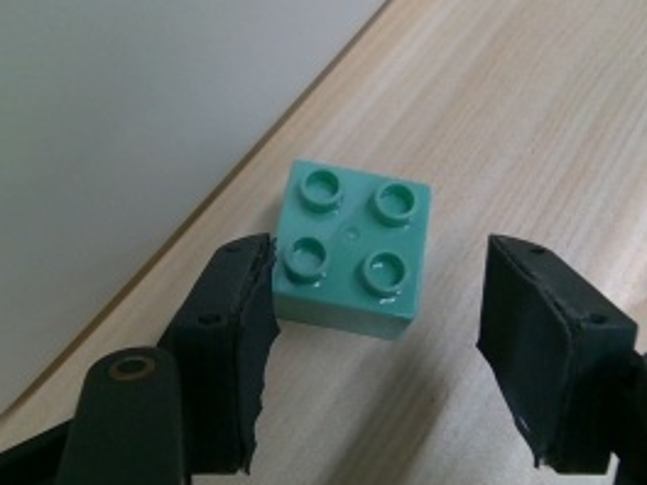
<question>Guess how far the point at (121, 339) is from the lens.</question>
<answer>~4.7 in</answer>
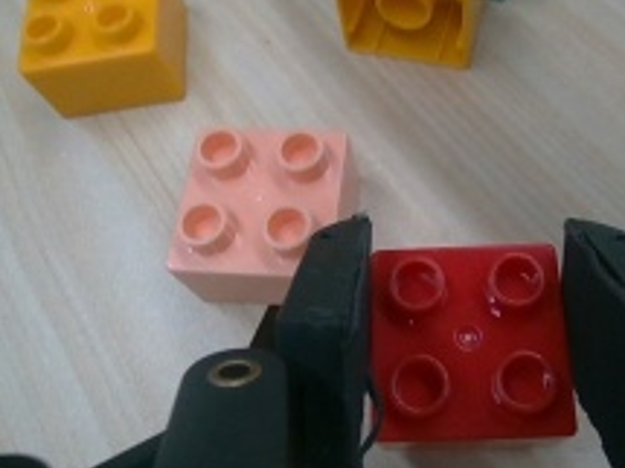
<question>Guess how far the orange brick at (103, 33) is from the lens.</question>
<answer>~5.8 in</answer>
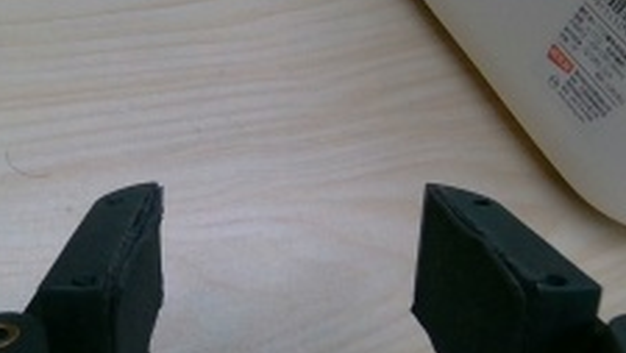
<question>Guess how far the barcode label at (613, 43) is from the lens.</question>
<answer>~6.6 in</answer>
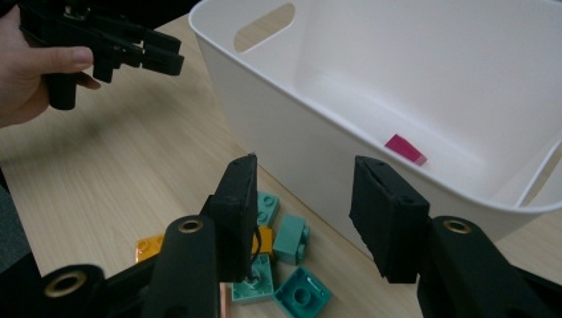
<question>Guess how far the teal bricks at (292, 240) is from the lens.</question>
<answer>~9.0 in</answer>
